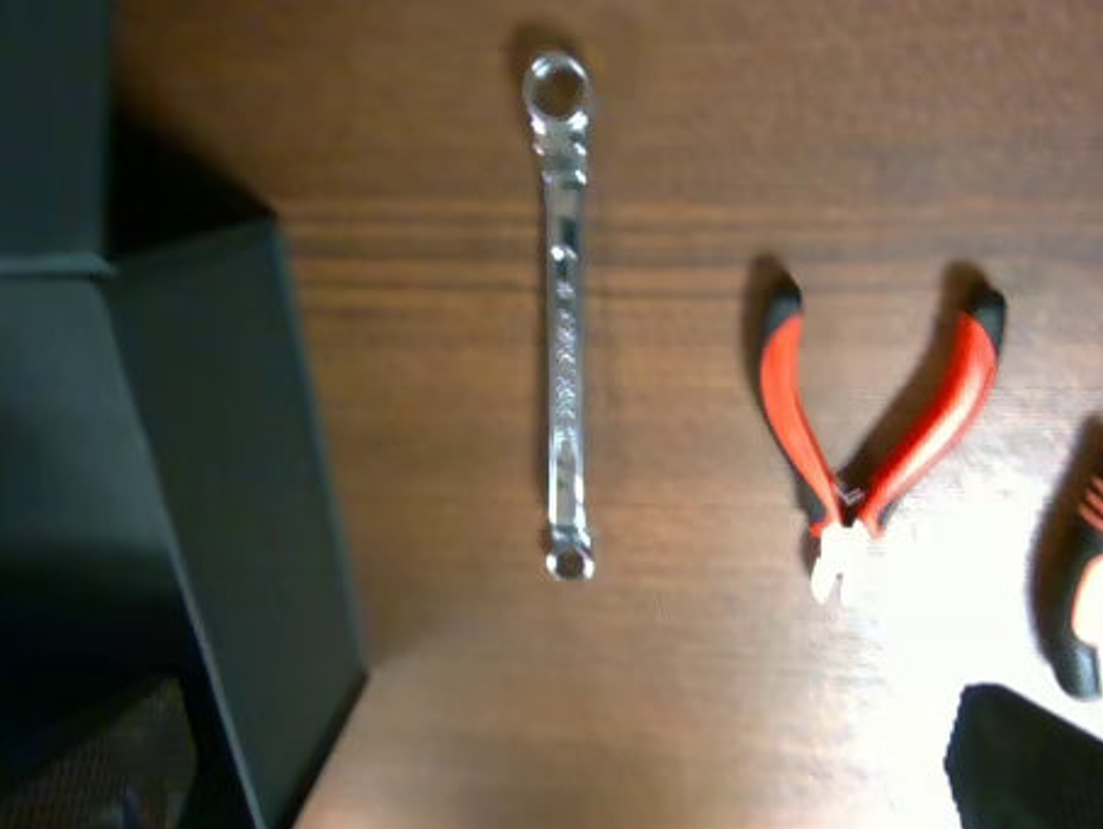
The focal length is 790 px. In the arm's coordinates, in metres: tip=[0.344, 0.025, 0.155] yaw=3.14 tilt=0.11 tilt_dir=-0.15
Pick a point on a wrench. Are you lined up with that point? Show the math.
Wrench: at (564, 314)
Spot straight below the gripper: (630, 335)
Gap right in the image ≈ -0.020 m
Gap up in the image ≈ 0.007 m
Image right, in the arm's axes = (cos(yaw), sin(yaw)) = (cos(3.14), sin(3.14)) = (-1.000, 0.002)
Image up, in the arm's axes = (-sin(yaw), cos(yaw)) = (-0.002, -1.000)
Move = gap right * image right + gap up * image up = -0.020 * (-1.000, 0.002) + 0.007 * (-0.002, -1.000) = (0.020, -0.007) m
New position = tip + move = (0.344, 0.025) + (0.020, -0.007) = (0.364, 0.018) m
Distance to move = sqrt(0.020^2 + (-0.007)^2) = 0.021 m
Lined up (within 0.02 m)? 0.021 >= 0.02, so no
